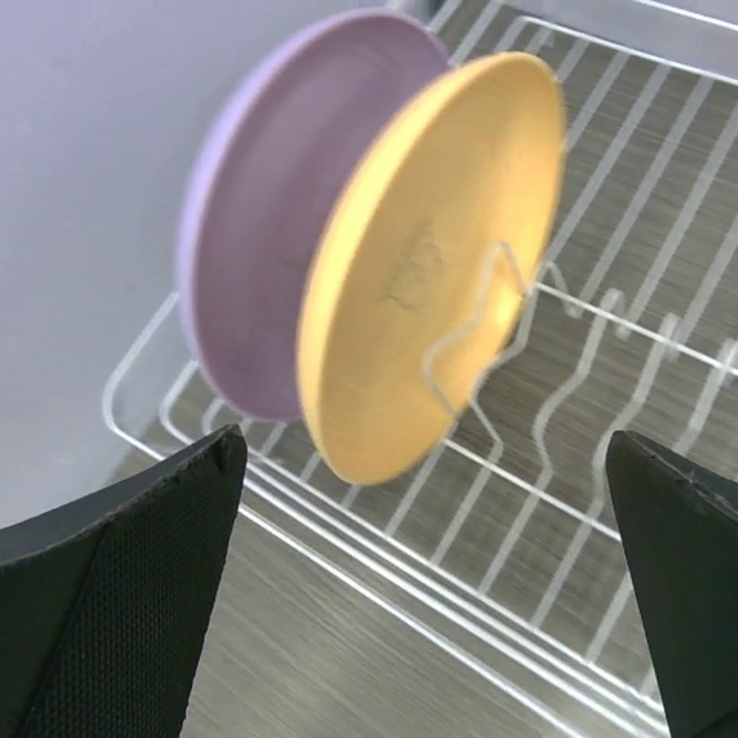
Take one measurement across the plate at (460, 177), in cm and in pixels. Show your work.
Real span: about 17.3 cm
Opposite edges: (335, 472), (517, 53)
Span in pixels = sqrt((517 - 335)^2 + (472 - 53)^2) = 457 px
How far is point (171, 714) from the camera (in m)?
0.11
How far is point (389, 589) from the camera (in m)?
0.34
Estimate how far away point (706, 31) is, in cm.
38.2
